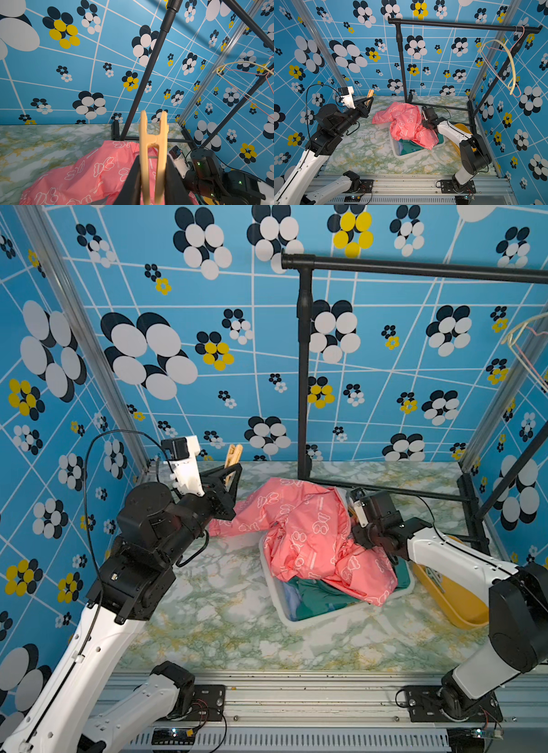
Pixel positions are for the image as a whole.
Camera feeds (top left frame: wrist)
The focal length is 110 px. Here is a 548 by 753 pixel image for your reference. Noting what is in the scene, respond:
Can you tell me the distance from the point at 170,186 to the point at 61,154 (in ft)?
1.925

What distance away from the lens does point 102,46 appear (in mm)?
491

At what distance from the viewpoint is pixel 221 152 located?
711mm

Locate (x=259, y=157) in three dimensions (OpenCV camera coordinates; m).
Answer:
(0.639, 0.275, 0.543)

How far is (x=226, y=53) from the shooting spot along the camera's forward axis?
27.55 inches

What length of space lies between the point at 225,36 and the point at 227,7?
0.523ft

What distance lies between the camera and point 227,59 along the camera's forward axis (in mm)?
707

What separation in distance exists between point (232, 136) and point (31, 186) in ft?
3.085

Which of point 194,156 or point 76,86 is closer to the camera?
point 194,156

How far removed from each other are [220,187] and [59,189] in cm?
43.5

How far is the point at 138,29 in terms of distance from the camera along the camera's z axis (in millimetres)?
491

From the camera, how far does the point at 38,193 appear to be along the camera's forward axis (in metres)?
0.365

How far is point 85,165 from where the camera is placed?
0.387 metres

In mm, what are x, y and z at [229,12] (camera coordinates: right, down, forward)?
(521, -475, 565)

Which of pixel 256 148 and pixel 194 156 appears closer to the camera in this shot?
pixel 194 156

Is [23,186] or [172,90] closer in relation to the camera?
[23,186]

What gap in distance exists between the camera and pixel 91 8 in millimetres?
410

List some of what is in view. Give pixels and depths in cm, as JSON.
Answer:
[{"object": "tan clothespin", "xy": [152, 142], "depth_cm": 8.7}]
